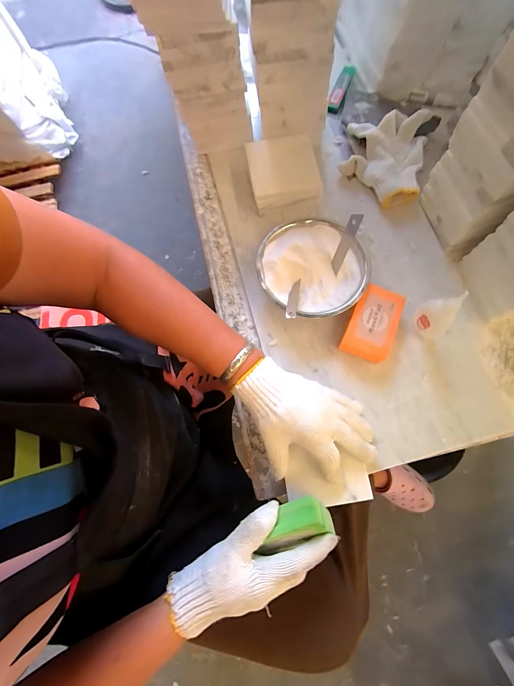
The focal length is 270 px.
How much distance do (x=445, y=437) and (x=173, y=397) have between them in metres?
0.391

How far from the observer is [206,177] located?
1.580 ft

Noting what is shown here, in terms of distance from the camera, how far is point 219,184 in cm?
47.1

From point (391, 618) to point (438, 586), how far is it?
21.1 cm

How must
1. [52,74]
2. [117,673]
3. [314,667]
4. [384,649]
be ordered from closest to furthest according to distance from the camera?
[117,673] < [314,667] < [384,649] < [52,74]

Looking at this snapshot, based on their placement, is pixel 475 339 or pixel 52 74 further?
pixel 52 74

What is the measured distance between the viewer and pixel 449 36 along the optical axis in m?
0.440

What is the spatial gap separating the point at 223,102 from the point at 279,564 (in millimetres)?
599

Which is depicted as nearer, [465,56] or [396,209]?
[396,209]

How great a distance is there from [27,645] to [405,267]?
1.744ft

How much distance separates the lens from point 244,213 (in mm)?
456

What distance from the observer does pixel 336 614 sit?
326 millimetres

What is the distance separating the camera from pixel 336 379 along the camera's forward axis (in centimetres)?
36.2

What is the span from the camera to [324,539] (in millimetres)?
276

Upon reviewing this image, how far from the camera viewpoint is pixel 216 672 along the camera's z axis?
985mm

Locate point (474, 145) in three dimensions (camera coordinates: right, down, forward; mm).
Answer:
(260, -234, 319)

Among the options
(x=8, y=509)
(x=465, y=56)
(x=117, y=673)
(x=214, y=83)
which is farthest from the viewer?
(x=465, y=56)

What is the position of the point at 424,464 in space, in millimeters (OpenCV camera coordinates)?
(498, 361, 767)

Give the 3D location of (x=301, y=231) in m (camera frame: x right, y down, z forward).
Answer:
(0.064, -0.159, 0.390)

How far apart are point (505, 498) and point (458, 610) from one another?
44.9 cm

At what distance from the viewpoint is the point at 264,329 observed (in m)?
0.388

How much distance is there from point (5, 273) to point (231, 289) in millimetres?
263

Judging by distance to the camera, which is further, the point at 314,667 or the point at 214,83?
the point at 214,83
